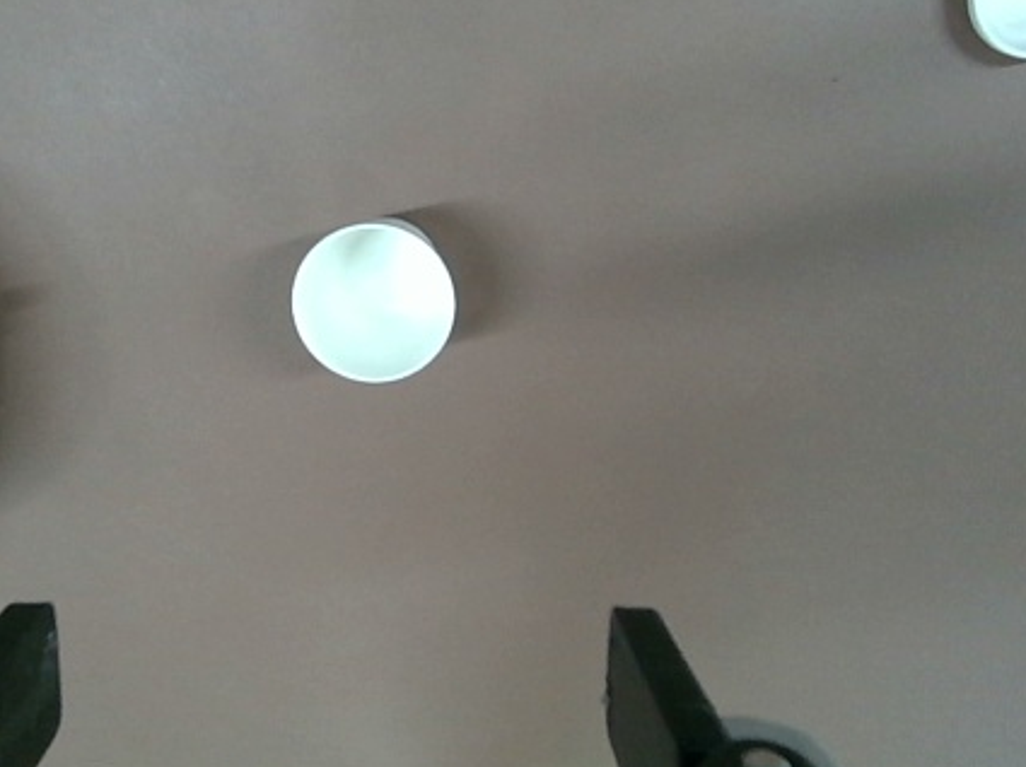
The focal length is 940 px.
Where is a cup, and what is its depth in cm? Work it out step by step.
Position in the image: (375, 283)
Edges: (348, 228), (398, 377)
Span in pixels = sqrt((398 - 348)^2 + (377 - 228)^2) = 157 px
Real span ≈ 8.0 cm
Depth = focal length * real span / span in pixels = 940 * 8.0 / 157 = 47.9 cm
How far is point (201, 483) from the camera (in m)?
0.56
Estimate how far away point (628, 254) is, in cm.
50.8
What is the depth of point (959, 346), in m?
0.51
